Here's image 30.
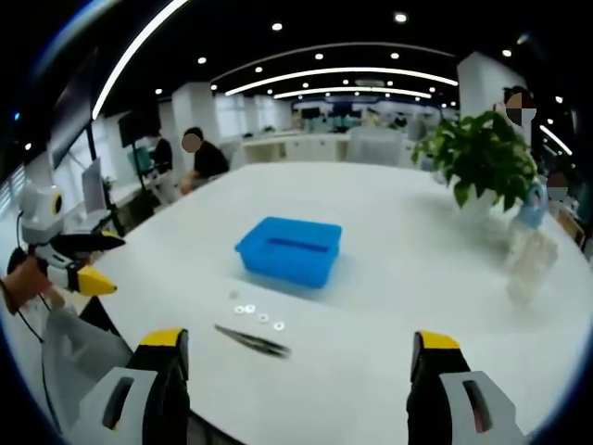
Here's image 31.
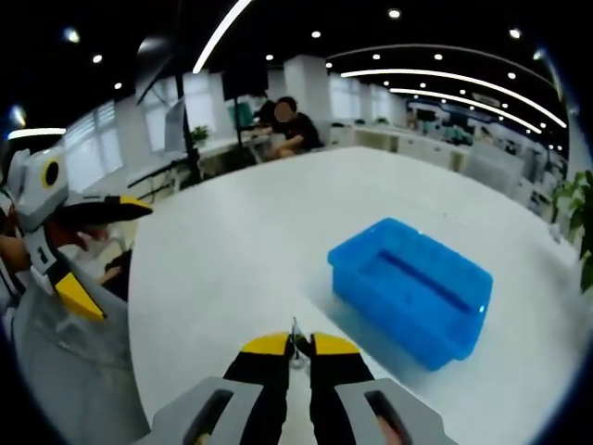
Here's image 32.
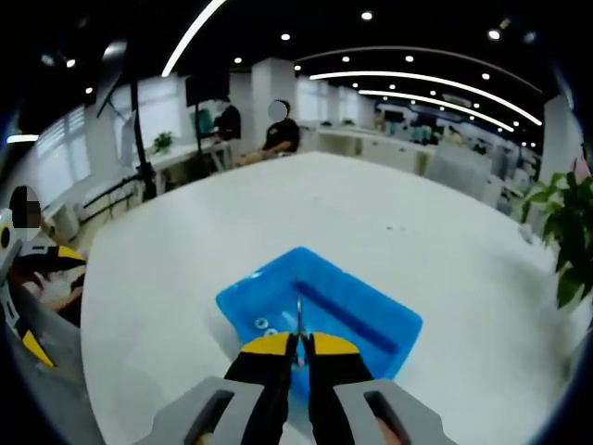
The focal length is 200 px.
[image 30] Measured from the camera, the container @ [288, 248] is 16.0 inches away.
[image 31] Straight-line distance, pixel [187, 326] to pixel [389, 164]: 32.0 inches.
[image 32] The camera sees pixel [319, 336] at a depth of 3.8 inches.
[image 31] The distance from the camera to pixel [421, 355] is 5.2 inches.
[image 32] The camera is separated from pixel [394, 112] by 129.0 inches.
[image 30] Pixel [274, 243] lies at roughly 16.7 inches from the camera.
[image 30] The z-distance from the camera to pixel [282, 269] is 12.7 inches.
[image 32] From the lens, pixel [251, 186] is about 22.9 inches away.
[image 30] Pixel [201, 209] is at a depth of 25.7 inches.
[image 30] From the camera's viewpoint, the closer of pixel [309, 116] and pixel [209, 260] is pixel [209, 260].
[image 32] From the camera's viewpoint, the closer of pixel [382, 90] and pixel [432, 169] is pixel [432, 169].
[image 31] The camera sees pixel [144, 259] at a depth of 11.5 inches.
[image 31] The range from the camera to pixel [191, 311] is 8.0 inches.
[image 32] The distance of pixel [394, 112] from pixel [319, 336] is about 184.0 inches.
